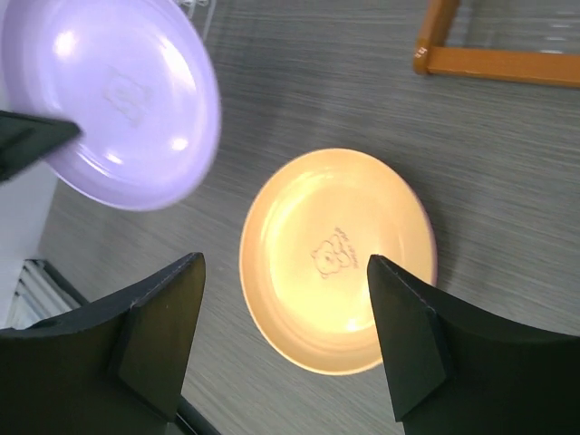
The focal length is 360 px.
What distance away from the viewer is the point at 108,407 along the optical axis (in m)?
0.073

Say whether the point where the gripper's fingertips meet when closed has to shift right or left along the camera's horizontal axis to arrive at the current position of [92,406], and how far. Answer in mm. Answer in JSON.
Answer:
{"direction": "left", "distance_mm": 36}

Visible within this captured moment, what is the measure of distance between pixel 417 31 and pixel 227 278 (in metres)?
0.336

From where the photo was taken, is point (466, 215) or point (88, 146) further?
point (88, 146)

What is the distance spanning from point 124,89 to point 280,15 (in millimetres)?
225

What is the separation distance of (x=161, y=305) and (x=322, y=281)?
0.256 m

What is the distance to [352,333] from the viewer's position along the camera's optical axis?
0.325 meters

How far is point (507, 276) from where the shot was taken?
0.278 m

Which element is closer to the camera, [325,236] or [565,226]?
[565,226]

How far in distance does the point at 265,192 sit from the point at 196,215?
15.0 cm

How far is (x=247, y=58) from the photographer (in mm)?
452

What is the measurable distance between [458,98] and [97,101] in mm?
322

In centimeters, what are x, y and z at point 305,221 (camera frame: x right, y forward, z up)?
(1.5, 35.8, -0.5)

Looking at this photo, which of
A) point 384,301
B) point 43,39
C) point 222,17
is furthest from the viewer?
point 222,17

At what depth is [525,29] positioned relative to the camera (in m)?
0.286

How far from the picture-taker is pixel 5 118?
0.996ft

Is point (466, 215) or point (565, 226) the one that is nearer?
point (565, 226)

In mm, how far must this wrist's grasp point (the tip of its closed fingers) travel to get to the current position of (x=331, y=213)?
199

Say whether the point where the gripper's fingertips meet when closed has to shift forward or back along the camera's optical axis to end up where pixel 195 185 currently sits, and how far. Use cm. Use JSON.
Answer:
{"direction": "forward", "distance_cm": 15.8}

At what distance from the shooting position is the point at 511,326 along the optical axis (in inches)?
2.93

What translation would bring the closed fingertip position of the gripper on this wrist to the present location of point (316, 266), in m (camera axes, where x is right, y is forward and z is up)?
(0.028, 0.199, -0.031)

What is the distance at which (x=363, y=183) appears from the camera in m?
0.321

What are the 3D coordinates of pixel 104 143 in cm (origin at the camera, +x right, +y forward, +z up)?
(-17.6, 33.1, 6.9)

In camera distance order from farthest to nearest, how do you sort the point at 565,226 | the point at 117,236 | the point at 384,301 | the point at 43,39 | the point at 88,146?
the point at 117,236
the point at 88,146
the point at 43,39
the point at 565,226
the point at 384,301

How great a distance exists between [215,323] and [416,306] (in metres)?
0.380

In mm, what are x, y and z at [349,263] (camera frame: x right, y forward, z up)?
(54, 329, -43)

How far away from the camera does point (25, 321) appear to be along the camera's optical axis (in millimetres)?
699
